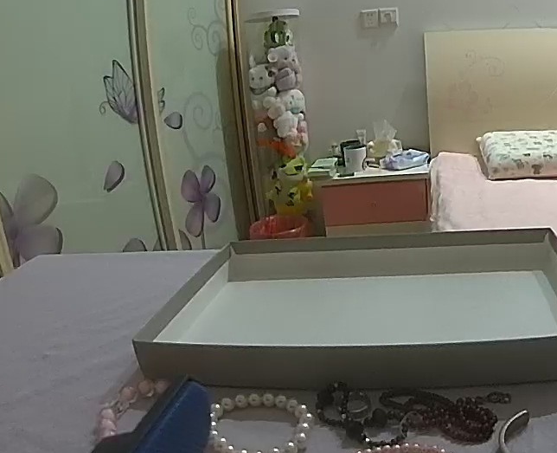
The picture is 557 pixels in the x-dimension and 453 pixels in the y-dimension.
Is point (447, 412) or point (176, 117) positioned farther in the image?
point (176, 117)

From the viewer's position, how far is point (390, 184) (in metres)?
2.084

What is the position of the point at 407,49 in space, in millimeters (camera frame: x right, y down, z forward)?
(546, -790, 2229)

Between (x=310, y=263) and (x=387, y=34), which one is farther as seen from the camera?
(x=387, y=34)

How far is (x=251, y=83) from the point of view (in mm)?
2264

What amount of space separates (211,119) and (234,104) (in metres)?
0.284

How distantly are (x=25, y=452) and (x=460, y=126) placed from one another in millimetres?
2191

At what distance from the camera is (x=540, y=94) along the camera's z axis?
204.9 cm

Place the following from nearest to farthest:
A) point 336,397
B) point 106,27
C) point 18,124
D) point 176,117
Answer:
point 336,397, point 18,124, point 106,27, point 176,117

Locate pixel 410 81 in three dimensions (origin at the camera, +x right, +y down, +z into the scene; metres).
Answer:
(0.569, -0.650, 2.266)

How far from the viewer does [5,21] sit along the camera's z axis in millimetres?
1067

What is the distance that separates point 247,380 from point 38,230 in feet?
3.462

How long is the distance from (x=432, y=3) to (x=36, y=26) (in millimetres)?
1675

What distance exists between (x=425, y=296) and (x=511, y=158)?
1.561 metres

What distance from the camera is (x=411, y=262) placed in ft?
1.606

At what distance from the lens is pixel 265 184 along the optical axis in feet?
8.027

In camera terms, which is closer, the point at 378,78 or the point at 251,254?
the point at 251,254

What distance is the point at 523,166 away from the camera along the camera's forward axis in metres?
1.776

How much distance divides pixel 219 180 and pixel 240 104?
436 millimetres

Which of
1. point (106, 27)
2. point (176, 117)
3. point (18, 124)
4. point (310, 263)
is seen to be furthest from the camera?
point (176, 117)

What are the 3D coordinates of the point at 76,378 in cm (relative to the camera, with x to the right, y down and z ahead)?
(-17.0, 11.7, 39.8)

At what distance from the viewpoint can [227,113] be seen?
2.365 m

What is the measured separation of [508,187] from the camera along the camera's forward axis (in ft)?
5.576
